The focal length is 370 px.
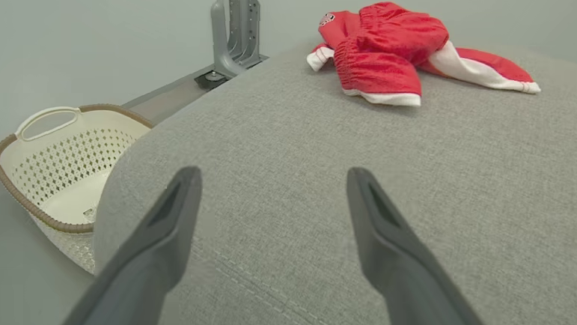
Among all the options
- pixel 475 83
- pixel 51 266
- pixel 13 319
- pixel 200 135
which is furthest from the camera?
pixel 51 266

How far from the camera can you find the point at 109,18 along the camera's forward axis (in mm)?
646

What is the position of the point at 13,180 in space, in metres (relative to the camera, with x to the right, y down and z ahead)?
(-0.429, 0.028, 0.535)

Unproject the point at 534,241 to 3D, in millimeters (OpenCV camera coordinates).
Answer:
(140, 45, 215)

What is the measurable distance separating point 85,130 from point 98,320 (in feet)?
2.122

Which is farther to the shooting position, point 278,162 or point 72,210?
point 72,210

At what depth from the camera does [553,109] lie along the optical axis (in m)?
0.324

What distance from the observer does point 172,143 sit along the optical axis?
0.890 feet

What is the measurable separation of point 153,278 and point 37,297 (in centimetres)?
48.8

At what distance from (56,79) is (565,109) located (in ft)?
2.336

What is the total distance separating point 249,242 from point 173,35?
698 mm

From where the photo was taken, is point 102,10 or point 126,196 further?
point 102,10

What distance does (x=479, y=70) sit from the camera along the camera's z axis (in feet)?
1.112

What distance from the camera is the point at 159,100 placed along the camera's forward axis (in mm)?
818

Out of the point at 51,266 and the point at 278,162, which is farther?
the point at 51,266

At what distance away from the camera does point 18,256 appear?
0.479 m

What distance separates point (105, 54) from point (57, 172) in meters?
0.242

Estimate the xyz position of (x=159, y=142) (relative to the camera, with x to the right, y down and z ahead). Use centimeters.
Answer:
(-9.8, -1.5, 27.4)

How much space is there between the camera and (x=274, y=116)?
0.970 ft

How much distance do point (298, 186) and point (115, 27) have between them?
0.603 m

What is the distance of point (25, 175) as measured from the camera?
0.551 meters

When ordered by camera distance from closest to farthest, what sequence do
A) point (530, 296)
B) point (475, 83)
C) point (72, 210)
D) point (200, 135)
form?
point (530, 296) < point (200, 135) < point (475, 83) < point (72, 210)

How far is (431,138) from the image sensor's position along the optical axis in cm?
28.1
